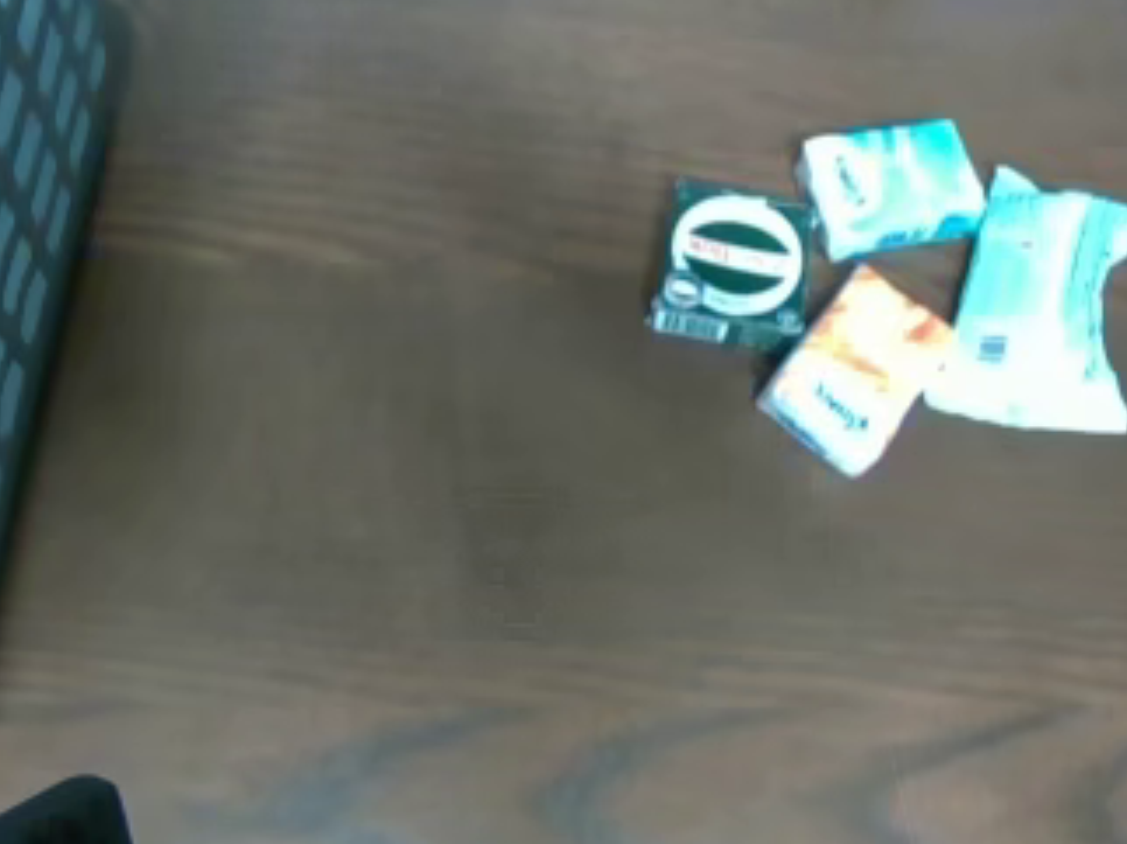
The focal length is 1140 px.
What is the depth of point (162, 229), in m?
0.474
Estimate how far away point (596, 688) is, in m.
0.435
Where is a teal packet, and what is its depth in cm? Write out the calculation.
Position in the image: (894, 183)
Edge pixels: (815, 201), (973, 171)
Size in the image = sqrt((973 - 815)**2 + (201 - 171)**2) = 161 px
Actual size ~ 7.3 cm
Distance from the camera = focal length * actual size / size in the image = 1140 * 7.3 / 161 = 51.7 cm
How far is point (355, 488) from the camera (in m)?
0.448
